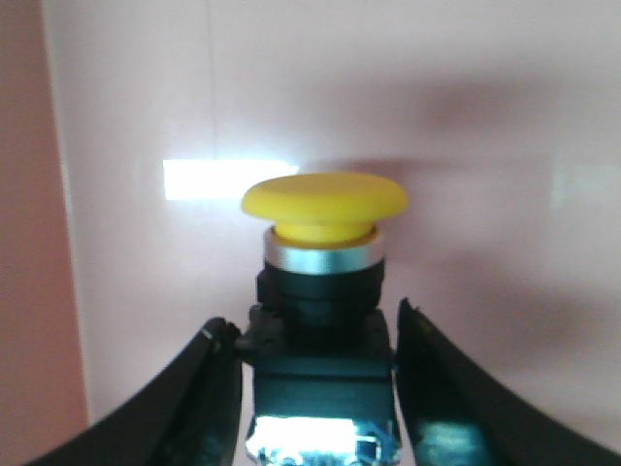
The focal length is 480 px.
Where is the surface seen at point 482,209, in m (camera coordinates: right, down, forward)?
(0.064, -0.005, 0.174)

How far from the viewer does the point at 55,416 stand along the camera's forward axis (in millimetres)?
179

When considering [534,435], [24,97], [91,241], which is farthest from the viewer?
[91,241]

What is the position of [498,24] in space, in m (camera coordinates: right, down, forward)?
(0.065, -0.067, 0.163)

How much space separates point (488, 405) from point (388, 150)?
0.369 feet

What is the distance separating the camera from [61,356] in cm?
18.2

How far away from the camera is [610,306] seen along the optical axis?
0.177 m

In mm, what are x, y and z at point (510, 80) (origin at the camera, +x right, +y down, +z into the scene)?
(70, -49, 167)

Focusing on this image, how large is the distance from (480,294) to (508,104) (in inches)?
2.73

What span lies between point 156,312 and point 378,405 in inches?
4.59

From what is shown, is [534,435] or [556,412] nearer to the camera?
[534,435]

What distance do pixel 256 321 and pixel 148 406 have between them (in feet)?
0.118

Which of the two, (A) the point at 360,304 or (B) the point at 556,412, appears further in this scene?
(B) the point at 556,412

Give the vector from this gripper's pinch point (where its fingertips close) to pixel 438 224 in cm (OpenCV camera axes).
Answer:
(4.5, -3.1, 6.0)

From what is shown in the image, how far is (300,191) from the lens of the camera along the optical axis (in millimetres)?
103

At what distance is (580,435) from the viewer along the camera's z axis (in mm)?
68

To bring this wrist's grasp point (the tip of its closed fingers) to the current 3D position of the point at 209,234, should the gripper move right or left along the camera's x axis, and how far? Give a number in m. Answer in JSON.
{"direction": "left", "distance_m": 0.040}

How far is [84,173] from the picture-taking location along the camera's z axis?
177 millimetres

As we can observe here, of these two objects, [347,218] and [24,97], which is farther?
[24,97]

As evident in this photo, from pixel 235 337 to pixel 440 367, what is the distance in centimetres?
4.7

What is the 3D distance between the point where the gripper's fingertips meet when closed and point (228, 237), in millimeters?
76

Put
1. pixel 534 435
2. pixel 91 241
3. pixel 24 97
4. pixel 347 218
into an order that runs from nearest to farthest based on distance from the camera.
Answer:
pixel 534 435, pixel 347 218, pixel 24 97, pixel 91 241

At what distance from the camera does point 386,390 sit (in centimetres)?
8.5

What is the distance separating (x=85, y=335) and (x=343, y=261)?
0.134m

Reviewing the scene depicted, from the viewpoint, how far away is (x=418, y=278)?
0.180 m

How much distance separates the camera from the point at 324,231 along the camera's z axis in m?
0.101

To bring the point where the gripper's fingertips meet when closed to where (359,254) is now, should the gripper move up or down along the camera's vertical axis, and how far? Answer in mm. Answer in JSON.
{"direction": "up", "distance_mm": 25}
